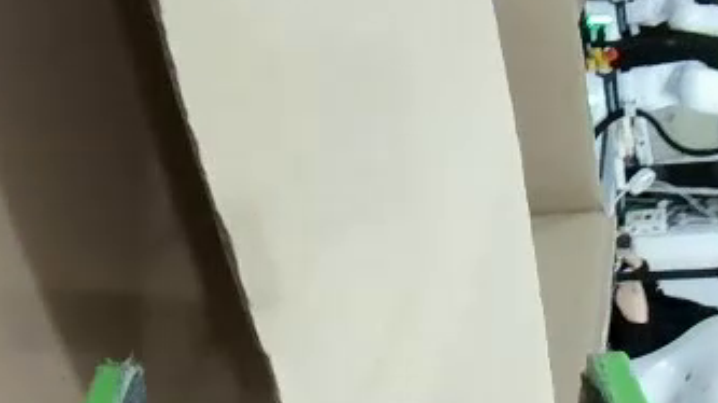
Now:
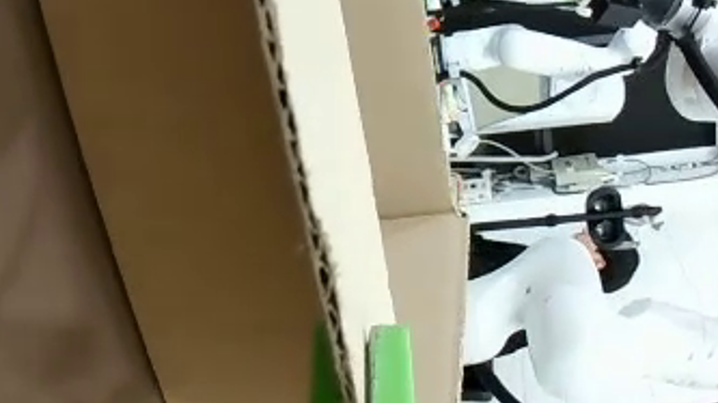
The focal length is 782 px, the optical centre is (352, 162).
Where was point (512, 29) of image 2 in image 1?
[692, 65]
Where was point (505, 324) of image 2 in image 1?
out of view
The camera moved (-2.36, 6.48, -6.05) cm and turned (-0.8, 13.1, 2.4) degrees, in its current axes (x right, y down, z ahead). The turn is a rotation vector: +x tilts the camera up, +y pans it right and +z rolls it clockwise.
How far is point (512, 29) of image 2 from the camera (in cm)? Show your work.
In image 1: (692, 65)
Lens distortion: too large to triangulate
Depth ≈ 208.5 cm
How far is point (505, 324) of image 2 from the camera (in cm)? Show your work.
In image 1: out of view, so can't triangulate
Depth ≈ 101.4 cm
